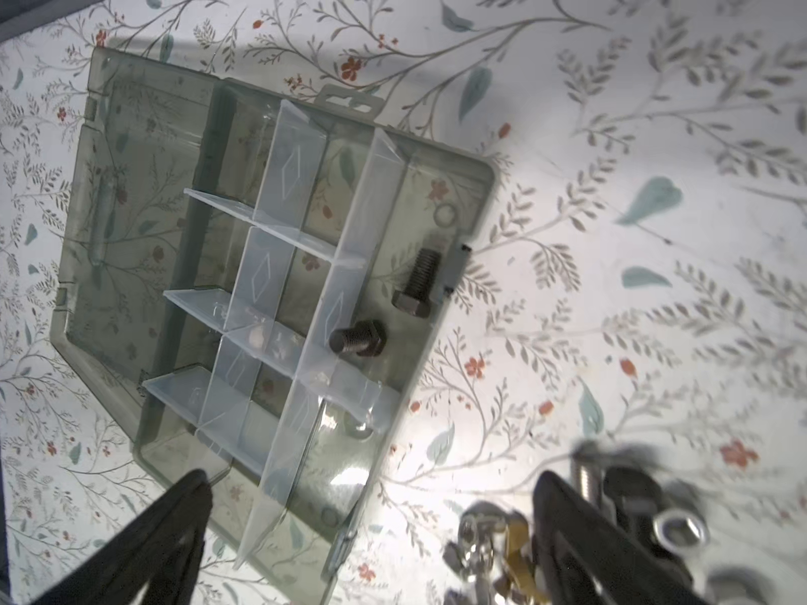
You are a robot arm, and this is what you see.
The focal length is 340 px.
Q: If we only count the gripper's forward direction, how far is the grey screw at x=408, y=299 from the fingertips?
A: The grey screw at x=408, y=299: 5 in.
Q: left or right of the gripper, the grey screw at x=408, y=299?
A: Hmm, right.
